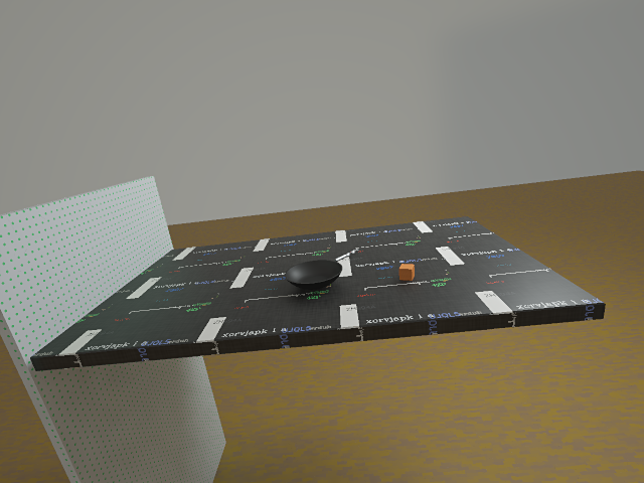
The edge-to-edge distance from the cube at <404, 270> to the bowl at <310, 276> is 114 mm.
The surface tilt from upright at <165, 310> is 90°.
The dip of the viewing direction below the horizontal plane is 18°.
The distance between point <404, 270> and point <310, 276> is 206 mm.
